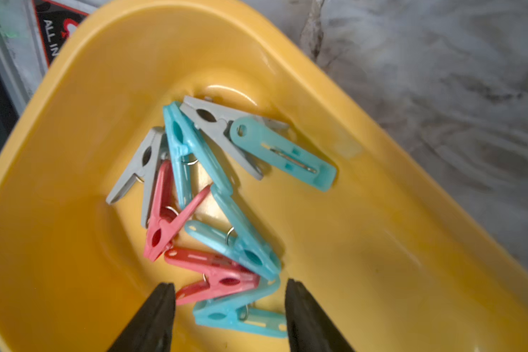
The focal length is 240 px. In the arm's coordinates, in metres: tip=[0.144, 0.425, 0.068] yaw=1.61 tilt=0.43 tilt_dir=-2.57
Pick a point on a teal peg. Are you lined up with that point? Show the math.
Teal peg: at (238, 316)
Where the gripper would land: (247, 253)
Error right in the picture: about -0.005 m
Error up in the picture: about -0.038 m
Picture right, in the arm's axes = (cos(yaw), sin(yaw)) = (cos(1.61), sin(1.61)) = (-0.039, 0.999)
Picture up, in the arm's axes = (-sin(yaw), cos(yaw)) = (-0.999, -0.039)
Move = error right * picture right + error up * picture up = -0.005 * (-0.039, 0.999) + (-0.038) * (-0.999, -0.039) = (0.038, -0.004) m
Goal = tip + move = (0.144, 0.425) + (0.038, -0.004) = (0.182, 0.421) m
Length of the move = sqrt(0.038^2 + (-0.004)^2) = 0.038 m
Lined up (within 0.02 m)? 0.038 >= 0.02, so no
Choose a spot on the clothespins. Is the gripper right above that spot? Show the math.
Clothespins: at (241, 224)
Where the gripper would land: (247, 253)
Error right in the picture: about -0.003 m
Error up in the picture: about 0.014 m
Picture right, in the arm's axes = (cos(yaw), sin(yaw)) = (cos(1.61), sin(1.61)) = (-0.039, 0.999)
Picture up, in the arm's axes = (-sin(yaw), cos(yaw)) = (-0.999, -0.039)
Move = error right * picture right + error up * picture up = -0.003 * (-0.039, 0.999) + 0.014 * (-0.999, -0.039) = (-0.014, -0.004) m
Goal = tip + move = (0.144, 0.425) + (-0.014, -0.004) = (0.130, 0.421) m
Length of the move = sqrt((-0.014)^2 + (-0.004)^2) = 0.015 m
Lined up (within 0.02 m)? 0.015 < 0.02, so yes
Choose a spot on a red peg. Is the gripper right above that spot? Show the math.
Red peg: at (212, 275)
Where the gripper would land: (247, 253)
Error right in the picture: about -0.020 m
Error up in the picture: about -0.015 m
Picture right, in the arm's axes = (cos(yaw), sin(yaw)) = (cos(1.61), sin(1.61)) = (-0.039, 0.999)
Picture up, in the arm's axes = (-sin(yaw), cos(yaw)) = (-0.999, -0.039)
Move = error right * picture right + error up * picture up = -0.020 * (-0.039, 0.999) + (-0.015) * (-0.999, -0.039) = (0.016, -0.019) m
Goal = tip + move = (0.144, 0.425) + (0.016, -0.019) = (0.160, 0.406) m
Length of the move = sqrt(0.016^2 + (-0.019)^2) = 0.025 m
Lined up (within 0.02 m)? 0.025 >= 0.02, so no
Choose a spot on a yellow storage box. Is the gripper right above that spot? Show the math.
Yellow storage box: at (61, 168)
Where the gripper would land: (247, 253)
Error right in the picture: about -0.082 m
Error up in the picture: about 0.044 m
Picture right, in the arm's axes = (cos(yaw), sin(yaw)) = (cos(1.61), sin(1.61)) = (-0.039, 0.999)
Picture up, in the arm's axes = (-sin(yaw), cos(yaw)) = (-0.999, -0.039)
Move = error right * picture right + error up * picture up = -0.082 * (-0.039, 0.999) + 0.044 * (-0.999, -0.039) = (-0.041, -0.084) m
Goal = tip + move = (0.144, 0.425) + (-0.041, -0.084) = (0.103, 0.341) m
Length of the move = sqrt((-0.041)^2 + (-0.084)^2) = 0.093 m
Lined up (within 0.02 m)? 0.093 >= 0.02, so no
